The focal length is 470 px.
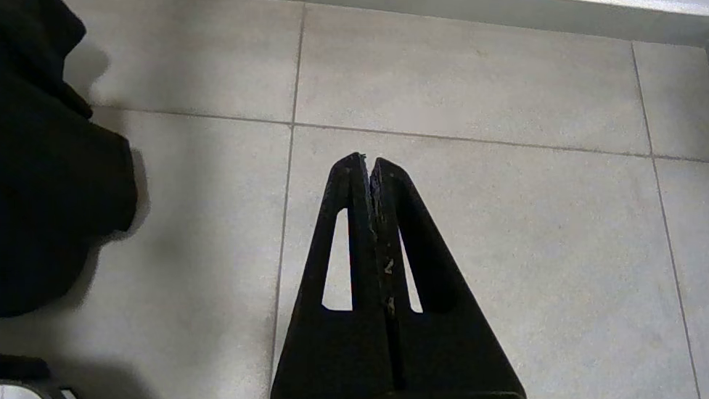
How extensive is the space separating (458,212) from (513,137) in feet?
0.528

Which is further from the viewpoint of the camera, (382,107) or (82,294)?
(382,107)

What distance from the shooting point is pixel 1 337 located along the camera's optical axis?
581mm

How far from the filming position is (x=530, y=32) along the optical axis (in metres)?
0.819

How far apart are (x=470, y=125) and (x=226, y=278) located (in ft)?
1.444

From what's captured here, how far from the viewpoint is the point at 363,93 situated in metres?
0.750

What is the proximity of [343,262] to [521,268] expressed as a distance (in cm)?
25.9

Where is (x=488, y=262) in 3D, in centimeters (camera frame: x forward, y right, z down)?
(68.9, 19.3, 9.1)

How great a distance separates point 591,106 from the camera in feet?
2.586

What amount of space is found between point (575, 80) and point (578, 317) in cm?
39.0

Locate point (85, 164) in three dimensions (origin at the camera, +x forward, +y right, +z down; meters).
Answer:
(0.477, -0.284, -0.037)

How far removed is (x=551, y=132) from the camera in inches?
30.14

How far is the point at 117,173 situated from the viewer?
0.542 m

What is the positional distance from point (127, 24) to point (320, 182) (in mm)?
415

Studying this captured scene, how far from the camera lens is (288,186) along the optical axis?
0.690 meters

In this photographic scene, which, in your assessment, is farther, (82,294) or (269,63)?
(269,63)

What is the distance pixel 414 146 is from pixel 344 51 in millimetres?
199

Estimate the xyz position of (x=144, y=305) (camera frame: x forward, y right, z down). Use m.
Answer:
(0.615, -0.280, 0.142)

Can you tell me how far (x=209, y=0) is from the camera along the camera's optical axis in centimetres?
76.5

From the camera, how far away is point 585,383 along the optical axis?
2.154 feet

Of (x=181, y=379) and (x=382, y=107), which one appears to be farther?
(x=382, y=107)
